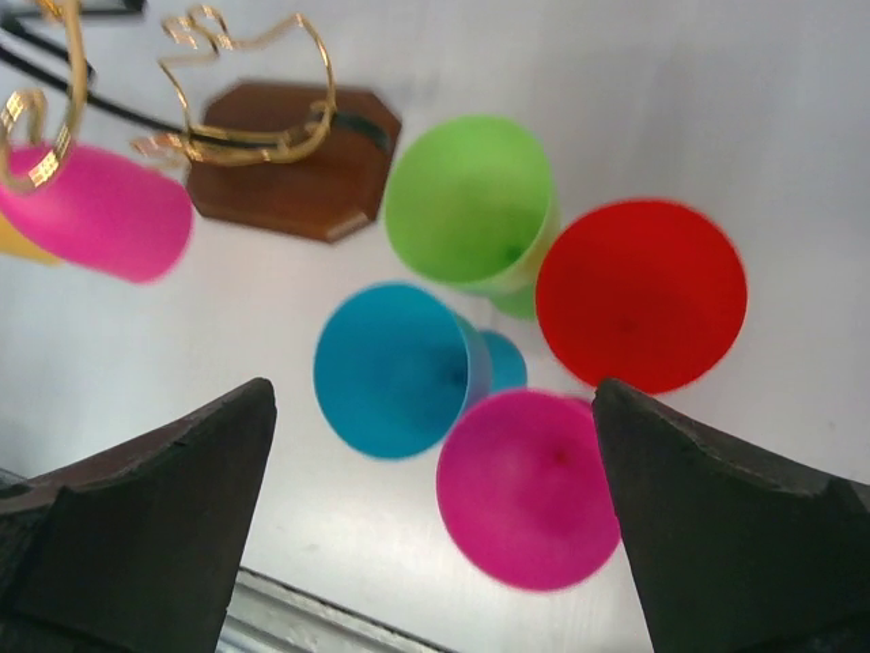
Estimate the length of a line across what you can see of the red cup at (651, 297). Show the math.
Physical span ~ 8.4 cm
Edge pixels: (536, 297), (746, 297)
Span in the image = 746 - 536 = 210 px
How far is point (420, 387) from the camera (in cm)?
35.3
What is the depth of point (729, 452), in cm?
9.1
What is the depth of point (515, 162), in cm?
27.0
